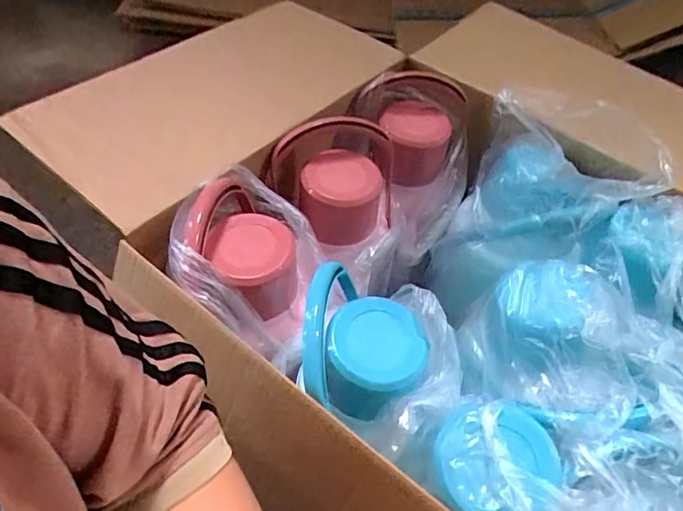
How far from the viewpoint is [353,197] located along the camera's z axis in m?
0.579

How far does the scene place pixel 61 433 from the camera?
0.233 metres

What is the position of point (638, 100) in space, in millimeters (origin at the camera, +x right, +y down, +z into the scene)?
(353, -184, 596)

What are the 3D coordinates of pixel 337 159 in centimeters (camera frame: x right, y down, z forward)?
(-0.5, -12.0, 62.6)

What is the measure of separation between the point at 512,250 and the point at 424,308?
207mm

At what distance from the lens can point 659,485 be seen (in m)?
0.410

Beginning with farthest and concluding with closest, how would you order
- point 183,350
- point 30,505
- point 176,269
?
point 176,269 → point 183,350 → point 30,505

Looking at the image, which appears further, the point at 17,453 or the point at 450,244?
the point at 450,244

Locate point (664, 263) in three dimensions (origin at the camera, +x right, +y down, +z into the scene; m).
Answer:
(0.346, 0.009, 0.536)

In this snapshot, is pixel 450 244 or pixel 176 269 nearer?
pixel 176 269

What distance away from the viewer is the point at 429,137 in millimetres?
682

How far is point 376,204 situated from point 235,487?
35.1 cm

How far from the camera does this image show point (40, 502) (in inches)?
8.99

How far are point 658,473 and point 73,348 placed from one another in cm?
44.3

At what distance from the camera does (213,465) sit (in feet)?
1.016

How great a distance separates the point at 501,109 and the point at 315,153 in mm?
261

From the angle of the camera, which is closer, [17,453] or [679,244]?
[17,453]

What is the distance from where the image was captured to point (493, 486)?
1.268 ft

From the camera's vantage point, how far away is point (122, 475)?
26.5cm

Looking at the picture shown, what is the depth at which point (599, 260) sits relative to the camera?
1.832 ft

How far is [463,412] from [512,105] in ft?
1.409

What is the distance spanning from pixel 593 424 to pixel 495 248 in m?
0.258

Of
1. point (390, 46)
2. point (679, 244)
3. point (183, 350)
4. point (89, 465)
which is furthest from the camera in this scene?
point (390, 46)
